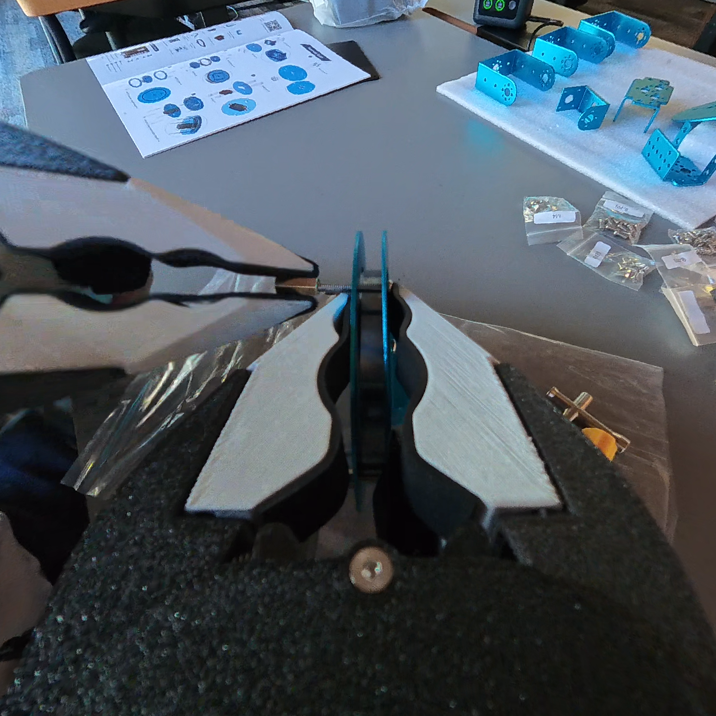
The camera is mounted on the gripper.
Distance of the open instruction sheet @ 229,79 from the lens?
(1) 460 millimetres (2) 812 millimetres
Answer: (1) 460 millimetres
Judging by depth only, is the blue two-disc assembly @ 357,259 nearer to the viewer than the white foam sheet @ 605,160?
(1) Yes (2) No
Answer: (1) Yes
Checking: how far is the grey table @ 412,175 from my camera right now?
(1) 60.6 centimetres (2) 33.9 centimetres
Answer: (2) 33.9 centimetres
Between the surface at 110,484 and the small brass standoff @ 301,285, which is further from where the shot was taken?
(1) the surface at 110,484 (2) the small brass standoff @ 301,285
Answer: (1) the surface at 110,484
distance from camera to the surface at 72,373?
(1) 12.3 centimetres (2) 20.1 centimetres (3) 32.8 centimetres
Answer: (1) 12.3 centimetres
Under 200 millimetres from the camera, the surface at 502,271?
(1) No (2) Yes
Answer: (1) No
